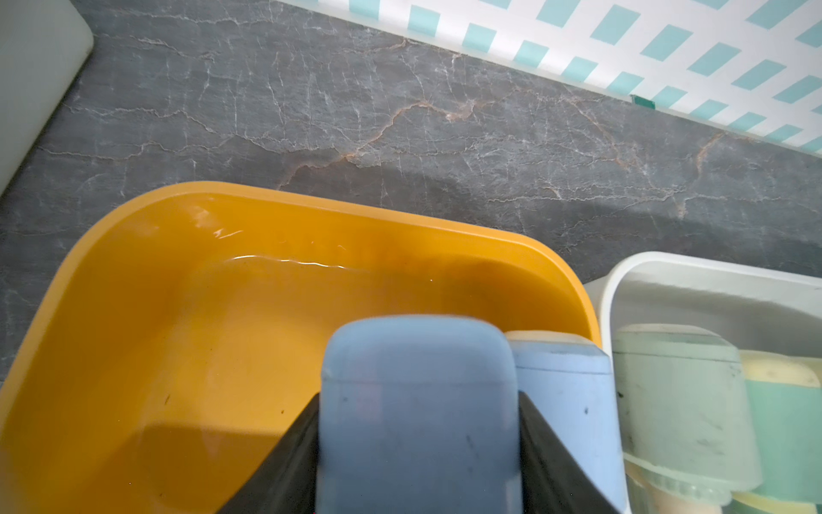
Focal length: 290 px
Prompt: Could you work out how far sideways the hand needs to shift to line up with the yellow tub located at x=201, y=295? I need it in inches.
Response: Around 5.1 in to the left.

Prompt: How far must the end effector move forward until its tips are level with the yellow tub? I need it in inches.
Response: About 3.2 in along the axis.

